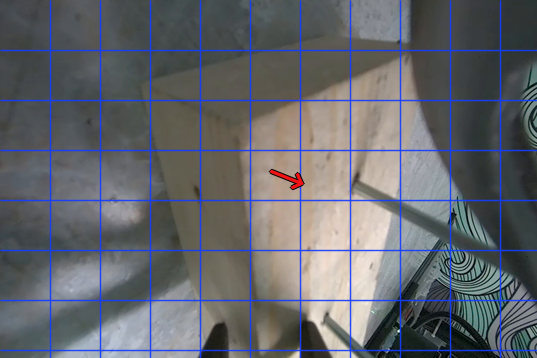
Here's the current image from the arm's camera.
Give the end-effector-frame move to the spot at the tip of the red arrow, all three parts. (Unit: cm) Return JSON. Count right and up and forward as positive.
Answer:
{"right_cm": 0.9, "up_cm": 5.6, "forward_cm": -0.5}
